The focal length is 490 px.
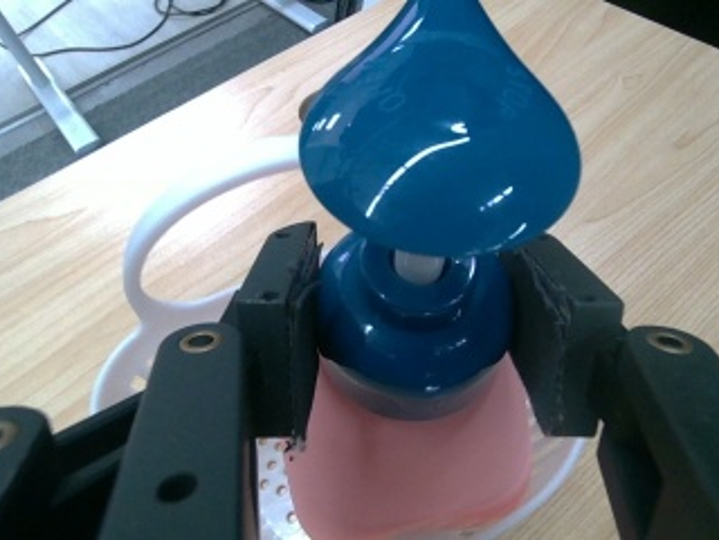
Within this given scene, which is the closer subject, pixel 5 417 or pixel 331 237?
pixel 5 417

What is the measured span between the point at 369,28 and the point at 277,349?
1.262ft

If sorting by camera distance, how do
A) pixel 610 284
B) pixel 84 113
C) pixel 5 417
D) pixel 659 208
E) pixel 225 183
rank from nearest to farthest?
pixel 5 417 < pixel 225 183 < pixel 610 284 < pixel 659 208 < pixel 84 113

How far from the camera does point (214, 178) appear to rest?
0.392 ft

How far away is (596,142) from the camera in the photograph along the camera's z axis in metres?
0.307

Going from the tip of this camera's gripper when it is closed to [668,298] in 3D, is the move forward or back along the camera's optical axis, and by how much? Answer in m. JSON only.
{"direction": "forward", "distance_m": 0.133}

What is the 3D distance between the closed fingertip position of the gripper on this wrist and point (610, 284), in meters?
0.183

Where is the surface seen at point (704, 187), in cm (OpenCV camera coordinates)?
(20.5, -4.9, 28.0)

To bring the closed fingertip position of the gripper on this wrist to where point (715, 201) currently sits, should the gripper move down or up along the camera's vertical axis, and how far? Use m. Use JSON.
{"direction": "up", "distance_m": 0.042}

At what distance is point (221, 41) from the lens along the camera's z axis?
1.546 meters

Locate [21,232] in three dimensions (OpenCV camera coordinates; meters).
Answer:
(-0.208, -0.023, 0.307)

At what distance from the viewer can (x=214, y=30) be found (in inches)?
62.36

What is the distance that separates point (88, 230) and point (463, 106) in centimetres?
30.1

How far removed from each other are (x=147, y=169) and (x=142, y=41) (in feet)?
4.978

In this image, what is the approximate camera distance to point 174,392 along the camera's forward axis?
0.063 m

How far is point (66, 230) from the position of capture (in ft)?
0.999

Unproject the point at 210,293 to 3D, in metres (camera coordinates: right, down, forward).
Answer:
(-0.082, 0.013, 0.272)

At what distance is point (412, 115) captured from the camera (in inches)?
2.42

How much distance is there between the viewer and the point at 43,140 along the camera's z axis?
134.6 centimetres

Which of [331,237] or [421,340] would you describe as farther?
[331,237]

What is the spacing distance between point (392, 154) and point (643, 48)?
39.2 centimetres

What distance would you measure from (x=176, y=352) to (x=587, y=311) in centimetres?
6.2

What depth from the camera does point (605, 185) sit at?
287 mm

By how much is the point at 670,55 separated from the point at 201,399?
0.419 m

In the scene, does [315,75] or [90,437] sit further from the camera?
[315,75]

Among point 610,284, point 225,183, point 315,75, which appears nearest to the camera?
point 225,183

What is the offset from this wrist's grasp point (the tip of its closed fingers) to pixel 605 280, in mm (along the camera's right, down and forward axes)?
(116, 3, 142)
